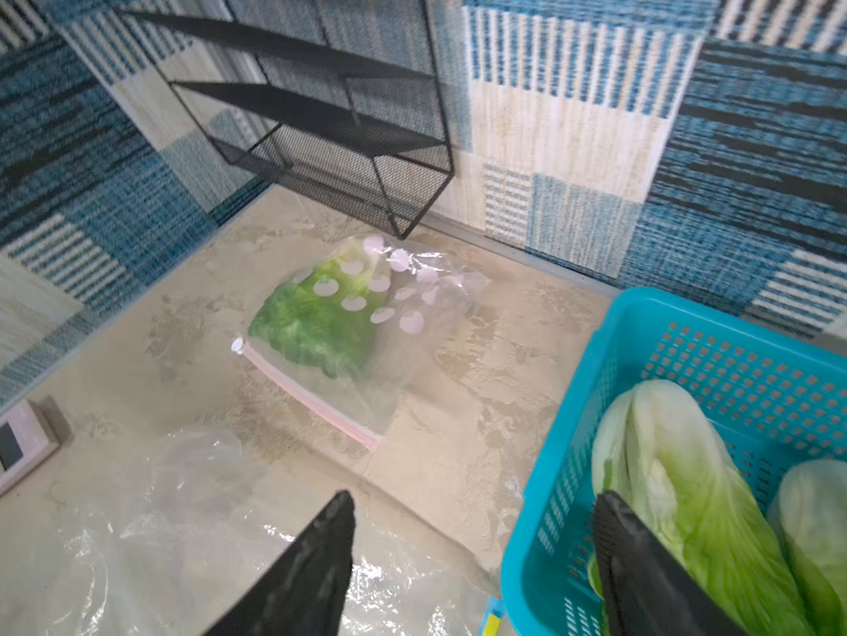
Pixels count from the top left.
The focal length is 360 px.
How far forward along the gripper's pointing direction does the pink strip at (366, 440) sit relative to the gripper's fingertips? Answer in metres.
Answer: 0.210 metres more.
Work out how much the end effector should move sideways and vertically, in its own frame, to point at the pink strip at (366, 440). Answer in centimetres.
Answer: Go 11.3 centimetres left and 18.2 centimetres down.
